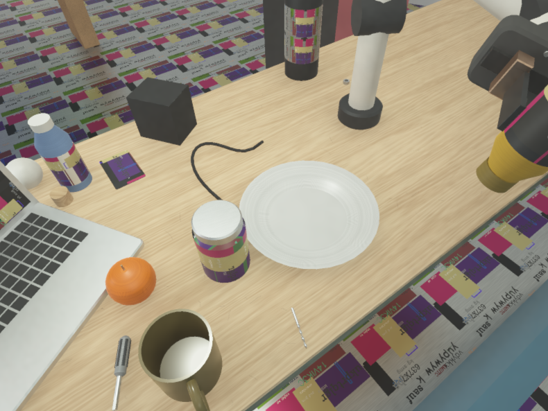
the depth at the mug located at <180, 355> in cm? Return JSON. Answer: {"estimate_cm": 43.8}
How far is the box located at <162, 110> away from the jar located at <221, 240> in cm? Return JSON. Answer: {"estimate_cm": 31.9}
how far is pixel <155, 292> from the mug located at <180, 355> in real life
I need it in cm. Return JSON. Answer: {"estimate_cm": 9.7}
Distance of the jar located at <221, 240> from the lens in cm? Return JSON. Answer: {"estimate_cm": 42.7}
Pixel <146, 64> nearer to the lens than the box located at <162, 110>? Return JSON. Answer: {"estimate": false}
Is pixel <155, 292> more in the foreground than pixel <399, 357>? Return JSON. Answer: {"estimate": true}
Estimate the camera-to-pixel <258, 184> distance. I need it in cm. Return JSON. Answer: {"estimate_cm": 59.3}
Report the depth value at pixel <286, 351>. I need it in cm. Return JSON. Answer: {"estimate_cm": 44.2}
